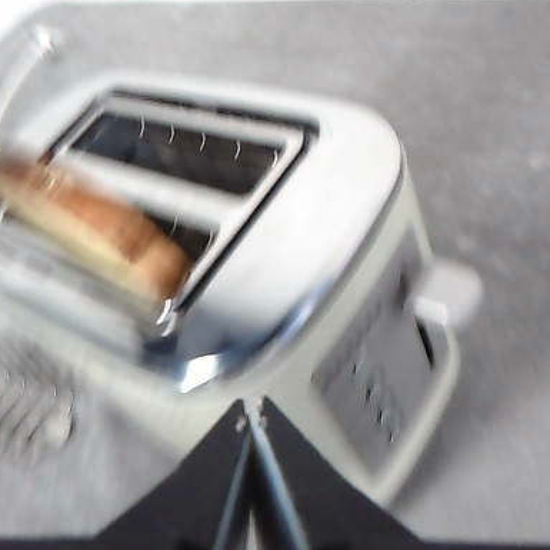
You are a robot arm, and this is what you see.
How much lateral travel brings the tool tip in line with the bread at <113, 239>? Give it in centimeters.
Maybe 6.1 centimeters left.
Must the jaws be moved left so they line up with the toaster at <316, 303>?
Nope.
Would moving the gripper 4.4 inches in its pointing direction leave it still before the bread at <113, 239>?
Yep.
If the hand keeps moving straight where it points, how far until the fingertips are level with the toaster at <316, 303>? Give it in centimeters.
Roughly 11.4 centimeters ahead of the tips.
